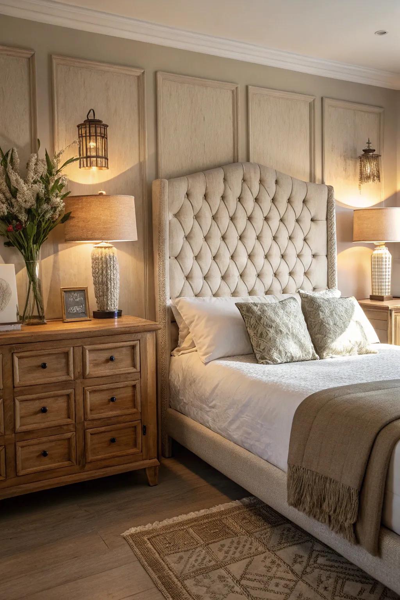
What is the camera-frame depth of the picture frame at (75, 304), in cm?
311.7
